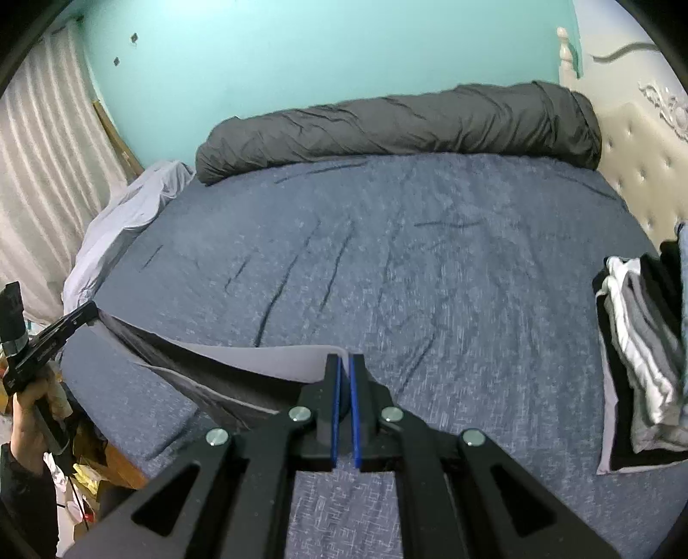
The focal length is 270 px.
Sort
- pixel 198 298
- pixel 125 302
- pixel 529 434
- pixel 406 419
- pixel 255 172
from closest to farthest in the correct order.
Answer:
pixel 406 419, pixel 529 434, pixel 198 298, pixel 125 302, pixel 255 172

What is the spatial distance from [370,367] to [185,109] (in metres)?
1.685

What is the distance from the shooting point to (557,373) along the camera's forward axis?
28.6 centimetres

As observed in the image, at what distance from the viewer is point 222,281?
0.603 meters

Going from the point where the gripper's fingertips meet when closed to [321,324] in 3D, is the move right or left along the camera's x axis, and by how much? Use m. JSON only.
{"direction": "left", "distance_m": 0.042}

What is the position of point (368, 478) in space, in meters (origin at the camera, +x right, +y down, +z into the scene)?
(0.032, 0.244, 0.283)

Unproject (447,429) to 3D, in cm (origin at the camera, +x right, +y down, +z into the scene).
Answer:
(14.0, 18.6, 30.3)

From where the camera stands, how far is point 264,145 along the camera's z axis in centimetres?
91.1

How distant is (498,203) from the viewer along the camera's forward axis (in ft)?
1.829

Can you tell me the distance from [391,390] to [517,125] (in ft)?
2.871

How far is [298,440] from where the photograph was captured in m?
0.070

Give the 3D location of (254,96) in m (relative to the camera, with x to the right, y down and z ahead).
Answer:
(-0.448, -0.983, 0.980)

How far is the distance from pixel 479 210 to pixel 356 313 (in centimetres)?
40.2

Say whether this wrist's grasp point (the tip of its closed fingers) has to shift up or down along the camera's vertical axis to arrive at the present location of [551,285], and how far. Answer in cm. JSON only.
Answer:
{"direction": "up", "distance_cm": 5.2}

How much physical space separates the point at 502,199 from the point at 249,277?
67.2 cm

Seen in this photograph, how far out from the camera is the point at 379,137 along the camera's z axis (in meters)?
0.795

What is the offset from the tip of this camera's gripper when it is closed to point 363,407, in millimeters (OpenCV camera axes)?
(5, 2, -46)

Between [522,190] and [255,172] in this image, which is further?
[255,172]

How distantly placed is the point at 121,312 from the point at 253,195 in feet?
2.059

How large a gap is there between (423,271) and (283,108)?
1.102 metres

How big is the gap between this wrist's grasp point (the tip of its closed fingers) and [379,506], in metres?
0.272

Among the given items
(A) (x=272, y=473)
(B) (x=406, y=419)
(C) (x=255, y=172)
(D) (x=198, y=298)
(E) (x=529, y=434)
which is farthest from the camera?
(C) (x=255, y=172)

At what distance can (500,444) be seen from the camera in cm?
26.0

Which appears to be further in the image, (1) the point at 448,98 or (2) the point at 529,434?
(1) the point at 448,98

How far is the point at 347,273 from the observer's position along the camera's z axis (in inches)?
20.83

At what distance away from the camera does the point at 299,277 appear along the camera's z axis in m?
0.552
